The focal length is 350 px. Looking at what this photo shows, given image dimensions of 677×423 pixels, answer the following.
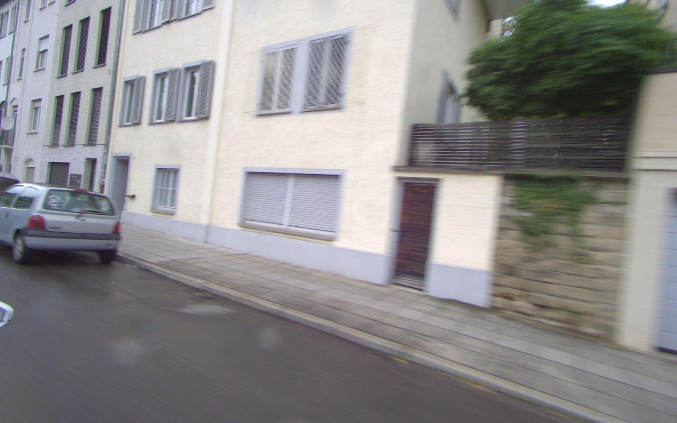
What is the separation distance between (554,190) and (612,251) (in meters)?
1.29

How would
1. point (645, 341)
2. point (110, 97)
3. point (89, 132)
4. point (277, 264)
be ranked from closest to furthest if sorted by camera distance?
point (645, 341) → point (277, 264) → point (110, 97) → point (89, 132)

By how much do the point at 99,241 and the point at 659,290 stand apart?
31.7ft

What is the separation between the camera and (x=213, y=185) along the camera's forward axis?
10.7 metres

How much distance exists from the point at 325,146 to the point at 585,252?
575 centimetres

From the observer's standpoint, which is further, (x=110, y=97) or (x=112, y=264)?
(x=110, y=97)

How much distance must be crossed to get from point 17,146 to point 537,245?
85.5ft

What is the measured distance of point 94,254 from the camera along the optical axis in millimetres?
6931

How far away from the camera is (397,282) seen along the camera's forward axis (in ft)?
25.1

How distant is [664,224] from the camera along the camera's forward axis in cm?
525

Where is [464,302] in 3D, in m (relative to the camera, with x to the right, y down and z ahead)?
(2.37, 1.50, 6.63)

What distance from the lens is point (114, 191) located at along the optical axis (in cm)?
1413

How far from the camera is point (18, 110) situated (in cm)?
2005

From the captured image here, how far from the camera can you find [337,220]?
8.33 metres

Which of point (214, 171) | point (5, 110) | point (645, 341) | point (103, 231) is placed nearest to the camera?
point (645, 341)

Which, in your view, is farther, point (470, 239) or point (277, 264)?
point (277, 264)

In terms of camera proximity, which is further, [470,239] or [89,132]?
[89,132]

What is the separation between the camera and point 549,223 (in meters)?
6.09

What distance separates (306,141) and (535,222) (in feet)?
18.0

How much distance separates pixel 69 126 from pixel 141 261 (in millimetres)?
12782

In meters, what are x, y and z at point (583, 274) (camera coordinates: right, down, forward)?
(4.01, 0.85, 5.74)

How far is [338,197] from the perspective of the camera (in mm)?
8484

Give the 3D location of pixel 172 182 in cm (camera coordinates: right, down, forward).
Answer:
(-585, -129, 1214)
